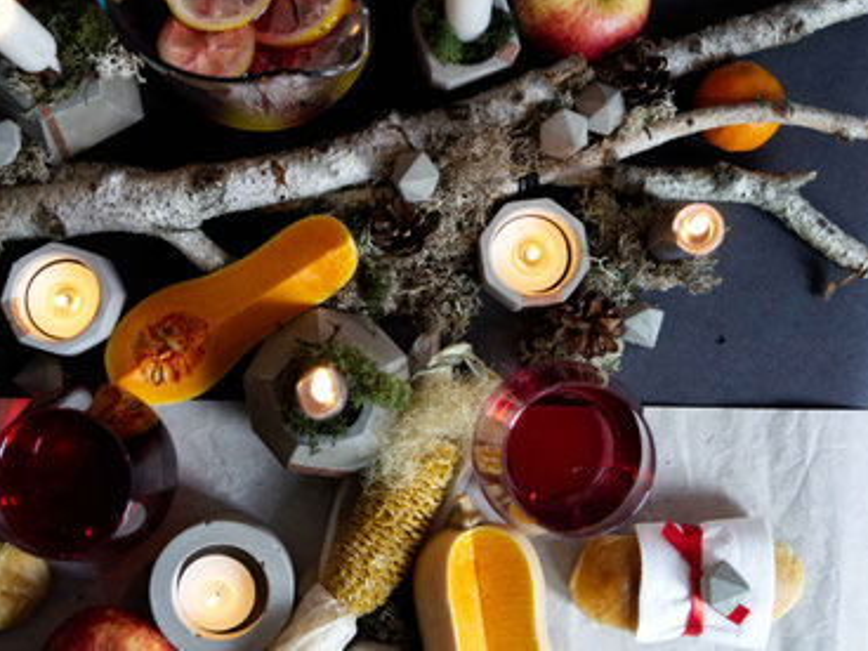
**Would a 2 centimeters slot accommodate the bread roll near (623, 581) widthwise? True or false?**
False.

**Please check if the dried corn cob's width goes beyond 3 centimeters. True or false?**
True.

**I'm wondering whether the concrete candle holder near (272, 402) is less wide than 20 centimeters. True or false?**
True.

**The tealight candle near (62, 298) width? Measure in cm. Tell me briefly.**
It's about 7.6 centimeters across.

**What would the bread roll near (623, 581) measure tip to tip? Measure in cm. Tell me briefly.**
14.3 centimeters end to end.

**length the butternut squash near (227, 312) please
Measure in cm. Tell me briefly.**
Around 17.0 centimeters long.

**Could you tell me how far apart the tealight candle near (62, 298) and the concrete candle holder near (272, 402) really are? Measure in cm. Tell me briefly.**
Roughly 15.1 centimeters.

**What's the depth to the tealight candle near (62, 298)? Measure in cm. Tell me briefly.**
Around 85.6 centimeters.

